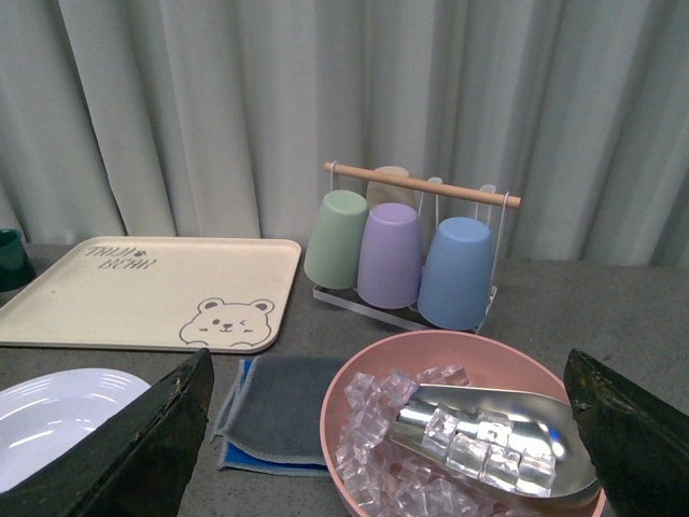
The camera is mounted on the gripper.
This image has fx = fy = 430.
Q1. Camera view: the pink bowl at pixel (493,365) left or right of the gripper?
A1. Right

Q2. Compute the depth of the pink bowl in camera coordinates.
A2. Approx. 385mm

